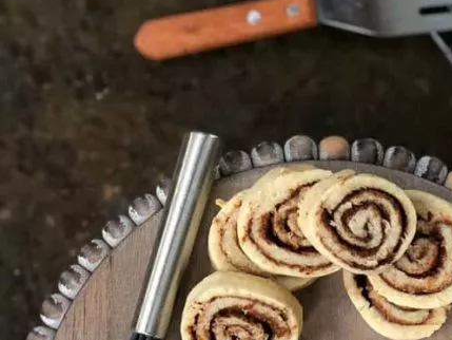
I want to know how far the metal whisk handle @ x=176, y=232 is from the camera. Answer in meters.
0.637m
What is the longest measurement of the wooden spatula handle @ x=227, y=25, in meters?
0.097m
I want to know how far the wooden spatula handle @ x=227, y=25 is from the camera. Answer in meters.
0.733m
